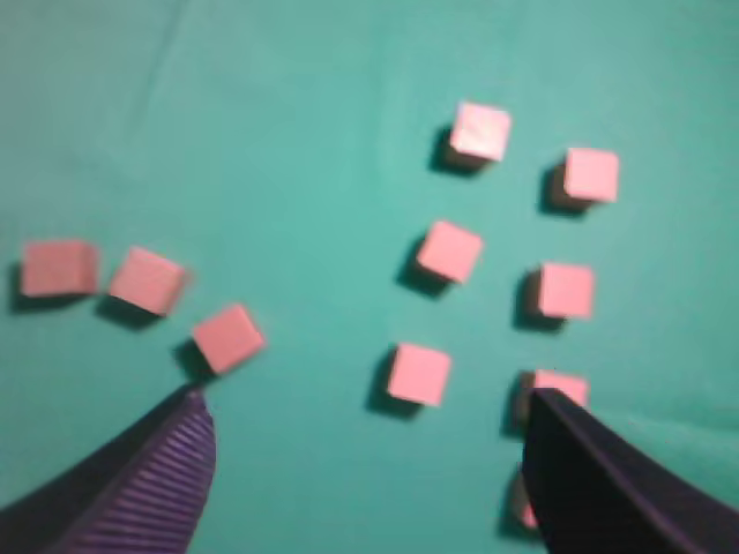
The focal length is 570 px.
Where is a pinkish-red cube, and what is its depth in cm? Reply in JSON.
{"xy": [150, 282], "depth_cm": 32.6}
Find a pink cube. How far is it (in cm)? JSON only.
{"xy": [229, 337], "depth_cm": 32.4}
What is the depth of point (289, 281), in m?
0.36
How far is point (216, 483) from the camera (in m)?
0.34
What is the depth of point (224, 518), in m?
0.33
